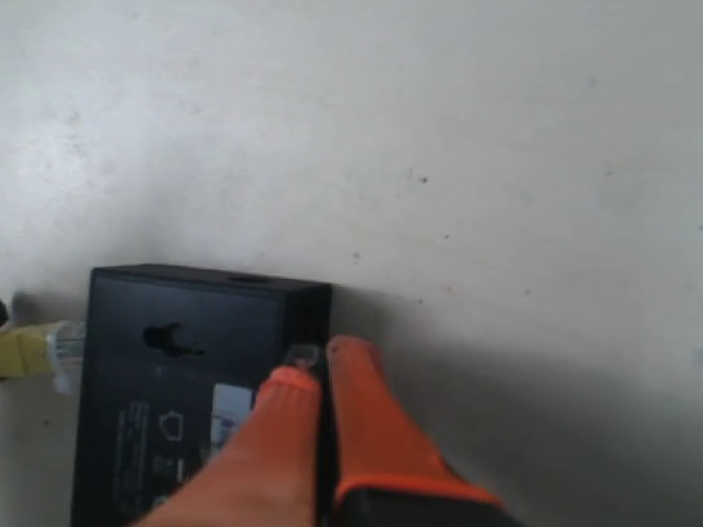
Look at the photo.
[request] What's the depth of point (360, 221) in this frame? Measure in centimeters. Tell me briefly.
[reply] The camera sees point (360, 221) at a depth of 14.6 centimeters.
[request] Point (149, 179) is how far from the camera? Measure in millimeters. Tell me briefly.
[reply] From the lens, point (149, 179) is about 170 millimeters away.
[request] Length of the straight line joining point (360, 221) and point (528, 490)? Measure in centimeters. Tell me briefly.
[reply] Taking depth into account, point (360, 221) and point (528, 490) are 6.6 centimeters apart.
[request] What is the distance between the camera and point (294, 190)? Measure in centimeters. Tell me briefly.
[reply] The estimated depth of point (294, 190) from the camera is 15.3 centimeters.
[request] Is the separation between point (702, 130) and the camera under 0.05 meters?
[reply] no
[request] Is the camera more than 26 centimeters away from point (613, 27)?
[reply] no
